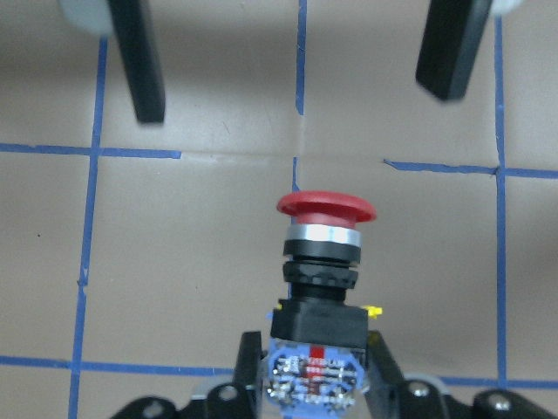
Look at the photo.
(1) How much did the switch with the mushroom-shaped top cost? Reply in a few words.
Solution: I can't tell its price.
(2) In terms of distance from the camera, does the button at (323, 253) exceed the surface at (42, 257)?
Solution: No
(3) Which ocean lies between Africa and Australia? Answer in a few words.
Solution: The Indian Ocean
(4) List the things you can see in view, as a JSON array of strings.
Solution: ["red push button switch", "black gripper fingers", "blue lines", "pale surface"]
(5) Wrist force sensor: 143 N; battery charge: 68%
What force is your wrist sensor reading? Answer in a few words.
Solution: 143 N
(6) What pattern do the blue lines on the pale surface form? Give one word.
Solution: Grid
